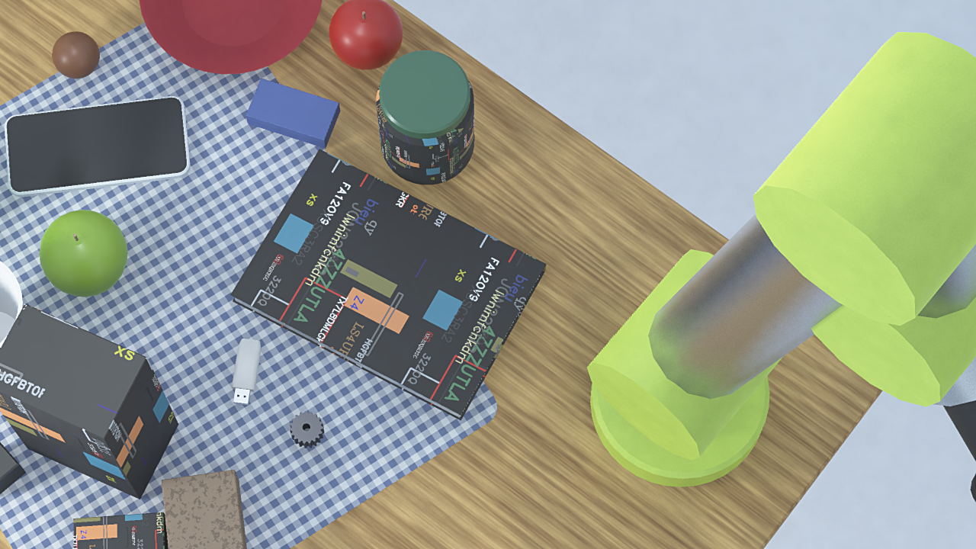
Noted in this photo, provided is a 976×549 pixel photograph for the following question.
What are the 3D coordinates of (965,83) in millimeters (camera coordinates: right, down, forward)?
(249, -100, 1200)

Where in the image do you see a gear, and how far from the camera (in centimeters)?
(304, 424), 183.6 centimeters

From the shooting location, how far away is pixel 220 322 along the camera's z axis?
1.879m

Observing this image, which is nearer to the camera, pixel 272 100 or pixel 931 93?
pixel 931 93

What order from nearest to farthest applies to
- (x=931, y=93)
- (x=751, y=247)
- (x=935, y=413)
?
1. (x=931, y=93)
2. (x=751, y=247)
3. (x=935, y=413)

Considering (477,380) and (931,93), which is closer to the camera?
(931,93)

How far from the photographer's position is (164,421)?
180.0 cm

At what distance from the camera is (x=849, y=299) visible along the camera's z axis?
4.124 feet

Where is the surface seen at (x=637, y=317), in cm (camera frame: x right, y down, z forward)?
(11.1, 3.2, 171.3)

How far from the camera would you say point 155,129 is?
1.926 meters

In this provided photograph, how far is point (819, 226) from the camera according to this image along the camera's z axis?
1.206m

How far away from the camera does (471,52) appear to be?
273.1 cm

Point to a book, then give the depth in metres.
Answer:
(389, 284), 1.872 metres

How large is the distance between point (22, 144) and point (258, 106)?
7.85 inches

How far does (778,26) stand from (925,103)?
156.4 cm

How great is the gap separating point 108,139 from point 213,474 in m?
0.314

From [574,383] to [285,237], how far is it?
0.871 feet

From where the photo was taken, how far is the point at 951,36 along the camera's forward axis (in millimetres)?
2739

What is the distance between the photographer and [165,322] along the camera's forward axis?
1.878 m
